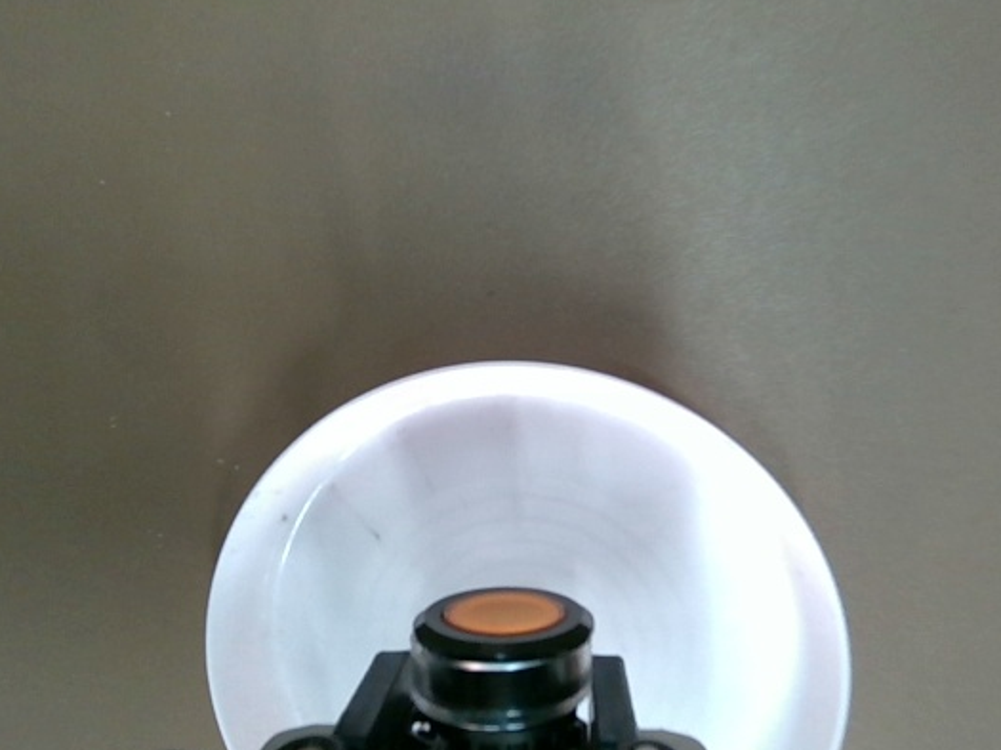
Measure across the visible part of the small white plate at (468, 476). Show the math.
True size ≈ 17.2 cm
Edges: (220, 560), (830, 576)
Apparent size = √((830 - 220)² + (576 - 560)²) = 610 px
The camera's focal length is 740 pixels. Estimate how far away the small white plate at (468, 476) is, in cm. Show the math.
Distance = focal length × true size / apparent size = 740 × 17.2 / 610 = 20.9 cm
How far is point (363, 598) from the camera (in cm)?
22.4
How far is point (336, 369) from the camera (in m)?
0.217
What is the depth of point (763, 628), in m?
0.214
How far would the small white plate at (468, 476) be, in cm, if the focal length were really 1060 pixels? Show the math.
Distance = focal length × true size / apparent size = 1060 × 17.2 / 610 = 29.9 cm
